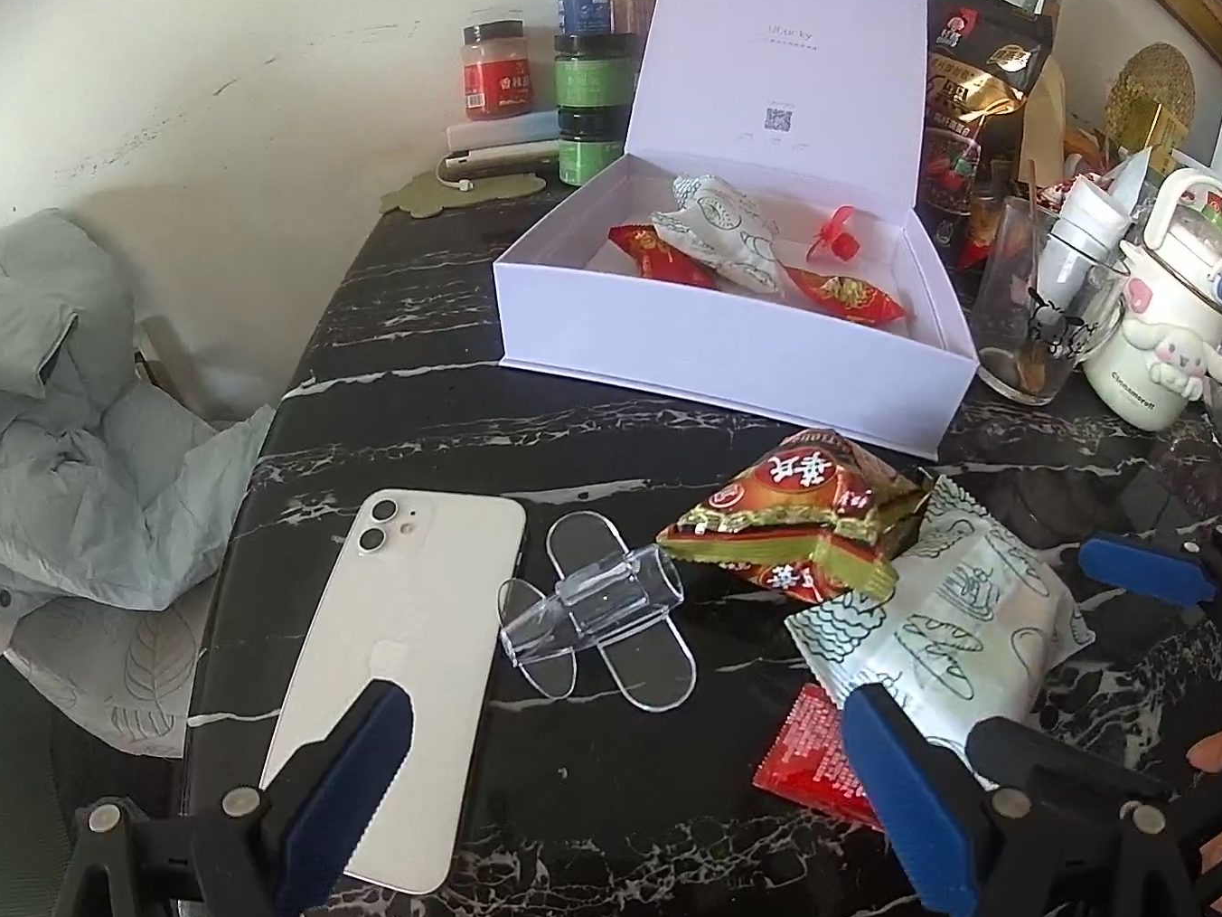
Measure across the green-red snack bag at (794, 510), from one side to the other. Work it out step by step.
Actual span ≈ 5.4 cm
Edges: (769, 588), (822, 430)
Span in pixels = √((822 − 769)² + (588 − 430)²) = 167 px
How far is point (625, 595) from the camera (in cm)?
16.9
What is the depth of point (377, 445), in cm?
24.0
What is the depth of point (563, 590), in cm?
16.9
